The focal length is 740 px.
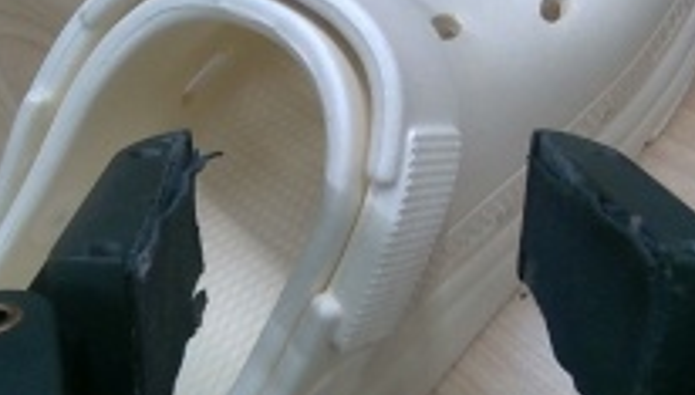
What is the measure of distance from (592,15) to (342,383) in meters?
0.09

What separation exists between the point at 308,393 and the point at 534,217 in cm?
5.2

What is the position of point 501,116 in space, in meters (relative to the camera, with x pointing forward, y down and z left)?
(0.146, -0.016, -0.030)

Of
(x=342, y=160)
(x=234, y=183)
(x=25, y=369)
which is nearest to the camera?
(x=25, y=369)

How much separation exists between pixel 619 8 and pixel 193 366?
0.14 m

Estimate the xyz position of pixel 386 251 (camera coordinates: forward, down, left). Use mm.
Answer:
(115, 8, -6)

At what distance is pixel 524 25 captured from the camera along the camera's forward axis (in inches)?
5.86

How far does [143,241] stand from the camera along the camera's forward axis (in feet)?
0.24

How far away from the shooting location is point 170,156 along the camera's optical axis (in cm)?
9.2

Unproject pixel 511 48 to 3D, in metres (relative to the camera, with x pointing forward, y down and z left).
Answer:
(0.147, -0.030, -0.032)

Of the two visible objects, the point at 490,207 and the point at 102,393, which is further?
the point at 490,207

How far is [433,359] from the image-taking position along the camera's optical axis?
0.561 ft

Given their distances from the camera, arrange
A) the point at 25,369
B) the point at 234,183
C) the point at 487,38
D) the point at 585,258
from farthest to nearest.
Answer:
the point at 234,183, the point at 487,38, the point at 585,258, the point at 25,369

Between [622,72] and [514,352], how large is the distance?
70mm

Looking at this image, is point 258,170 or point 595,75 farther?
point 258,170

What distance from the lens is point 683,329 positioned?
0.07 metres

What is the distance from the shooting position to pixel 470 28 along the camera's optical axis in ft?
0.48

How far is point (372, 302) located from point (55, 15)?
0.22 m

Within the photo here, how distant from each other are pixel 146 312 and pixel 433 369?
4.42 inches

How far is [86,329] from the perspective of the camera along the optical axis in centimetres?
7.1

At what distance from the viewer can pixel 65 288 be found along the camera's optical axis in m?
0.07

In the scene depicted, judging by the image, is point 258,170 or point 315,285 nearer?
point 315,285

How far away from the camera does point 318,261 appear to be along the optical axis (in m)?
0.12
